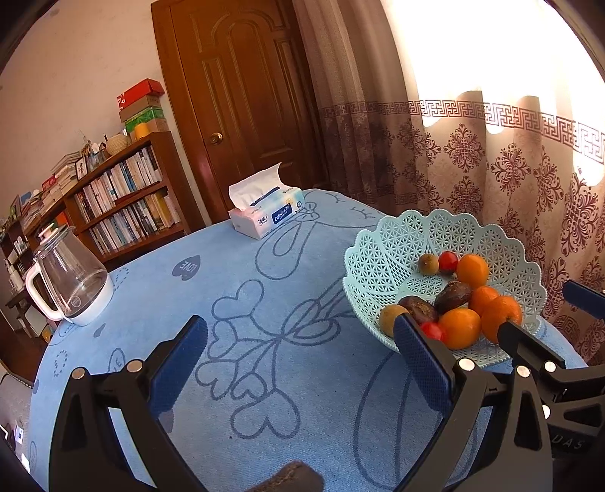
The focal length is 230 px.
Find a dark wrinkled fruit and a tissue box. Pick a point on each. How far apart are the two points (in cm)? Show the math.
Dark wrinkled fruit: pixel (454, 294), depth ≈ 17.5 cm
Tissue box: pixel (280, 204), depth ≈ 42.6 cm
Gap in the image plane ≈ 21.7 cm
Depth gap = 42.6 - 17.5 = 25.1 cm
Distance = √(gap in the image plane² + depth gap²) = √(21.7² + 25.1²) = 33.2 cm
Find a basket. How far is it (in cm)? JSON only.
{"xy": [381, 265], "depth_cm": 25.7}
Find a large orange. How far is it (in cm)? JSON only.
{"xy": [461, 323], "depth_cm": 15.2}
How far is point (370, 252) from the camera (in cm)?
25.7
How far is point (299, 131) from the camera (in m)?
1.22
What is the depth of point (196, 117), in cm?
107.5
